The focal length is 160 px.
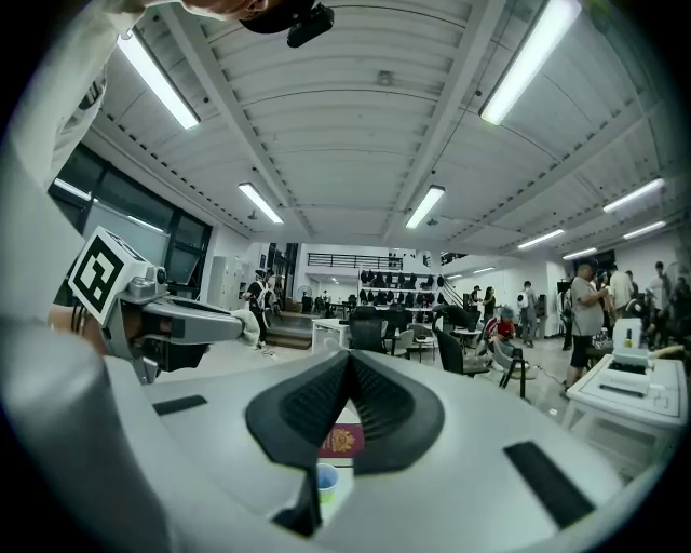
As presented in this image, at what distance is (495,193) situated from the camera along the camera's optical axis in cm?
196.0

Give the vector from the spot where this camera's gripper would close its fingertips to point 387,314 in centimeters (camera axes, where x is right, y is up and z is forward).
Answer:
(67.7, -77.1, 294.7)

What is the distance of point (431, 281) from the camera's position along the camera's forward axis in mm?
3528

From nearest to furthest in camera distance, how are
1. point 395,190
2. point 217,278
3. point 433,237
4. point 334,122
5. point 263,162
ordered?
point 334,122
point 263,162
point 395,190
point 217,278
point 433,237

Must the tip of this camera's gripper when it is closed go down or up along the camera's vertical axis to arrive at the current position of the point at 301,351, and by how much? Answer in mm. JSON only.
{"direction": "down", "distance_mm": 1596}

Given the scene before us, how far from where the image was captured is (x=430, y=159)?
1465 millimetres

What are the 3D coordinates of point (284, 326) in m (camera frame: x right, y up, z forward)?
(-1.733, -1.393, 3.865)

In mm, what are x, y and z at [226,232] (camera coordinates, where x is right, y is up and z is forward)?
(-3053, 956, 3309)

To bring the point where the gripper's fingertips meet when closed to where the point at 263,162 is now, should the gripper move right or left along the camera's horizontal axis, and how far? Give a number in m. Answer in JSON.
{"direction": "left", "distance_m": 1.086}

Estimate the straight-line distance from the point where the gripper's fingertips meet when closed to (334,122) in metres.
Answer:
1.97

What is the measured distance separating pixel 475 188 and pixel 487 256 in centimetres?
266.7

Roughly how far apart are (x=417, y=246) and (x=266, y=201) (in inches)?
133.97

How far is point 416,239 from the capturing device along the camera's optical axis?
389.9 cm

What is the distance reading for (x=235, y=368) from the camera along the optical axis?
1917 mm

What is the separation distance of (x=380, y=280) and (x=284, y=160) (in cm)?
282.3

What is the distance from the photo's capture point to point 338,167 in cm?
197.4

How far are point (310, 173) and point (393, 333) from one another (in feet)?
10.04

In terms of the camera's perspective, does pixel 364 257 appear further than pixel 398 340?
Yes

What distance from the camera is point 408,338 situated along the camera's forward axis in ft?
6.93

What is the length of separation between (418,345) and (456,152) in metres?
3.40

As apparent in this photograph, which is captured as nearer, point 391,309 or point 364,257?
point 391,309

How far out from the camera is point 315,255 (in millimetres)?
4402

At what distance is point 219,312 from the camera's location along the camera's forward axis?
166 mm

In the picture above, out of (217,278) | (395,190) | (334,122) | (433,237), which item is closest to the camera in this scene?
(334,122)

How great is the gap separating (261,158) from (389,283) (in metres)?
3.17

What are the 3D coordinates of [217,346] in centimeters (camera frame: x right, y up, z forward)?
(-268.1, -147.2, 252.7)

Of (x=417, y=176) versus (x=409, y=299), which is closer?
(x=417, y=176)
